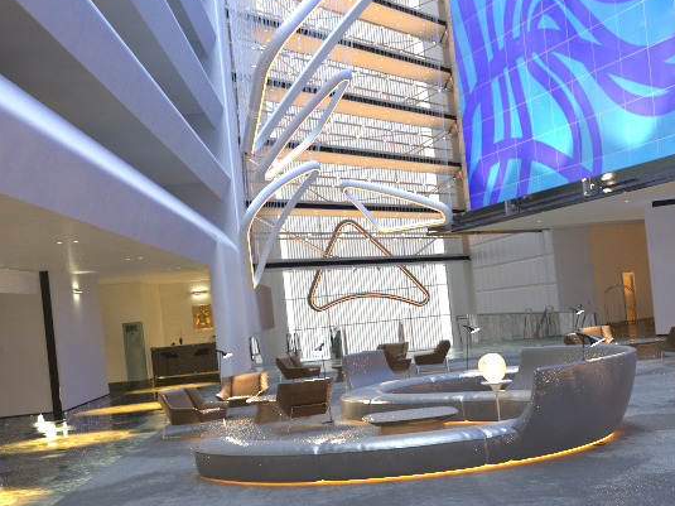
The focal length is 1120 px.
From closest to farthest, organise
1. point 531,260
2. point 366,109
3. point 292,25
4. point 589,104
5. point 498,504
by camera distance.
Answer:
point 498,504 < point 292,25 < point 589,104 < point 531,260 < point 366,109

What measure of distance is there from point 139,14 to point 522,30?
16729 mm

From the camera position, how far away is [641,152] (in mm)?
31331

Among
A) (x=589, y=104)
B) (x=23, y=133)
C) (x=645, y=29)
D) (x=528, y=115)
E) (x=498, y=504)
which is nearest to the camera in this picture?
(x=498, y=504)

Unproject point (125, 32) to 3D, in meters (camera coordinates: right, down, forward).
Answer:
(-5.27, -5.49, 28.24)

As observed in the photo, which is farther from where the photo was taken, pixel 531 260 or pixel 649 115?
pixel 531 260

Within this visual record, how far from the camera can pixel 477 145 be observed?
136 feet

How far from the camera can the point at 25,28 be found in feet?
59.1

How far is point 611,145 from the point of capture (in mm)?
32791

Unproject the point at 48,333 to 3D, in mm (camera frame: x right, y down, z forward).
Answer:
(-6994, 1963, 27187)

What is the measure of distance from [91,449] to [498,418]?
21.7 ft

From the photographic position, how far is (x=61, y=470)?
15321 mm

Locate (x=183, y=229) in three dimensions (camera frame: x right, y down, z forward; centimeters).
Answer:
(-354, -54, 2589)

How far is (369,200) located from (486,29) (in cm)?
1471

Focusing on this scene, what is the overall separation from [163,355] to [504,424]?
28245mm

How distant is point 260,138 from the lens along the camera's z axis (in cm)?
2986

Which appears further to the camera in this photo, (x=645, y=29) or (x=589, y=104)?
(x=589, y=104)

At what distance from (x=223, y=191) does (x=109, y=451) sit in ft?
74.0

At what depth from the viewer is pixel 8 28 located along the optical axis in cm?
1792

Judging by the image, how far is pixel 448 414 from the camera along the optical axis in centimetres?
1359

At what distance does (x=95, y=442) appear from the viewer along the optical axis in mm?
18725

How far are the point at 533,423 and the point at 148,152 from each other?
21996 mm

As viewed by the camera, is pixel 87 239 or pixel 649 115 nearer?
pixel 87 239
